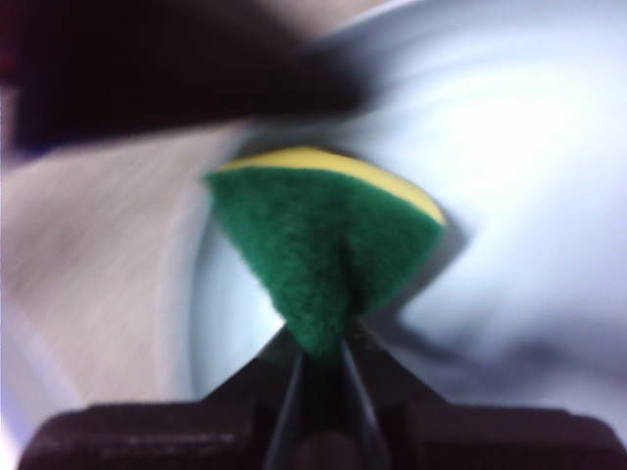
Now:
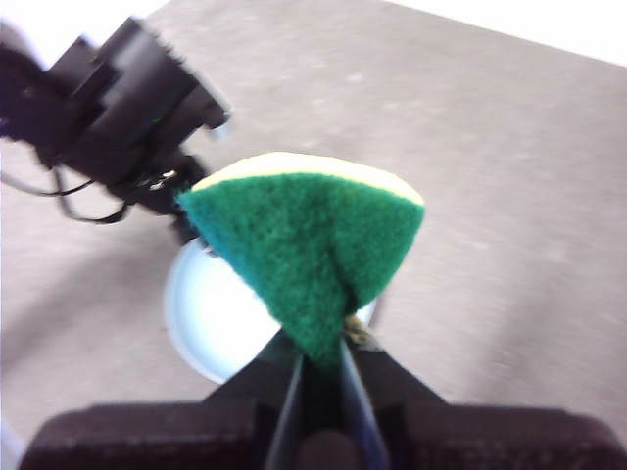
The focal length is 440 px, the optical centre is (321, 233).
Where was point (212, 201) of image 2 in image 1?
moved
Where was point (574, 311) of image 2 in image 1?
out of view
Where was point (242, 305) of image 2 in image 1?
hidden
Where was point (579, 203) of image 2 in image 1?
out of view
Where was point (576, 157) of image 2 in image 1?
out of view
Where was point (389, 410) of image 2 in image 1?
on the gripper
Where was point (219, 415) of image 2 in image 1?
on the gripper
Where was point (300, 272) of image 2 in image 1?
moved
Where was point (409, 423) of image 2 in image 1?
on the gripper
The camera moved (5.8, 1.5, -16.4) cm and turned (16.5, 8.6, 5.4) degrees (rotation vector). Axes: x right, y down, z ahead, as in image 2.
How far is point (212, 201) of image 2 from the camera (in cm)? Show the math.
Match in image 1: it moved, so can't triangulate
Depth ~ 9.1 cm
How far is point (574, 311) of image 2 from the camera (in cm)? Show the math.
Match in image 1: out of view, so can't triangulate
Depth ~ 41.7 cm
